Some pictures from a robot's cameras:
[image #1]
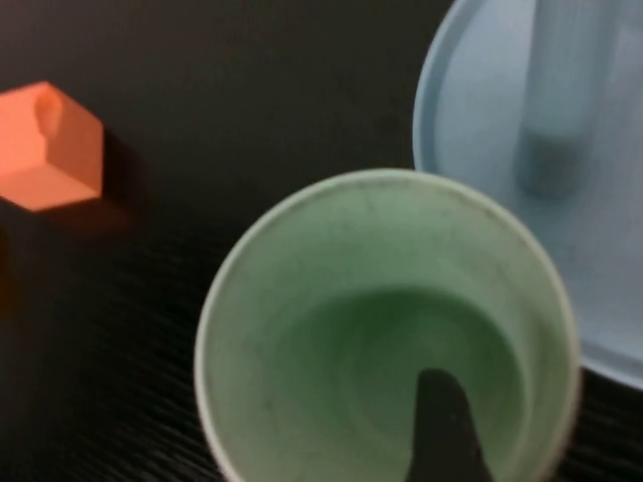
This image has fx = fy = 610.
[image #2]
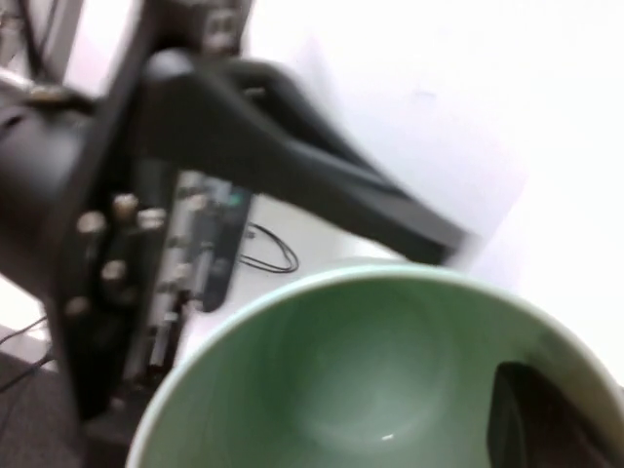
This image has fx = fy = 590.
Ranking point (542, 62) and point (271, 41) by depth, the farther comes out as point (271, 41).
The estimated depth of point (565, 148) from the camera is 59.7 centimeters.
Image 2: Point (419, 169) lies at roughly 65.7 centimeters from the camera.
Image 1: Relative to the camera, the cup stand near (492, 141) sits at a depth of 24.8 centimeters.
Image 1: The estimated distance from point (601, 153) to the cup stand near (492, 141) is 4.2 centimeters.
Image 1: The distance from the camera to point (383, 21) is 28.8 centimeters.
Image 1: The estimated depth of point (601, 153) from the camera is 24.3 centimeters.
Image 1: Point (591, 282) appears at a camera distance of 22.6 centimeters.
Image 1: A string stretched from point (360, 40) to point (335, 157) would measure 6.0 centimeters.
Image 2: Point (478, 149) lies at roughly 63.0 centimeters from the camera.
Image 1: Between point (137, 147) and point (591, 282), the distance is 21.7 centimeters.
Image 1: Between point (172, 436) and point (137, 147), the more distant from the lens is point (137, 147).
